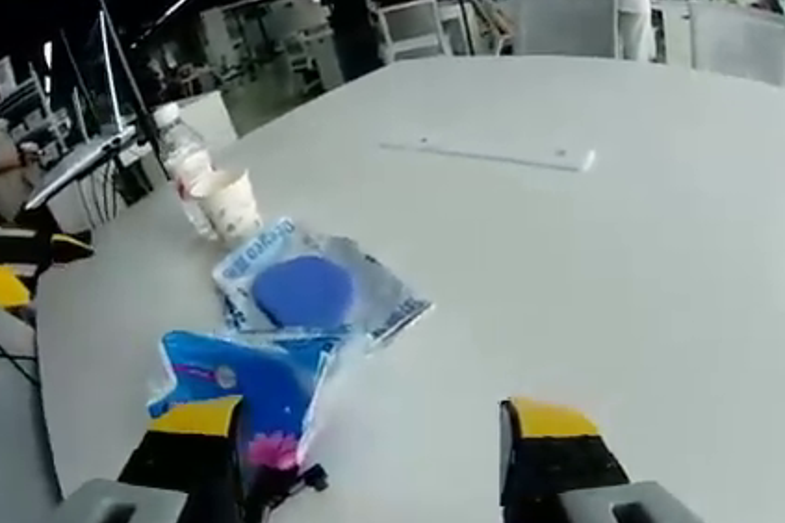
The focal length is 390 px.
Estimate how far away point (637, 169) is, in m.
0.35
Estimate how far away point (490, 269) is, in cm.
29.6
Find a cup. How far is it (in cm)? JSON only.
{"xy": [225, 197], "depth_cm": 38.1}
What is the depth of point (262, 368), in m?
0.21
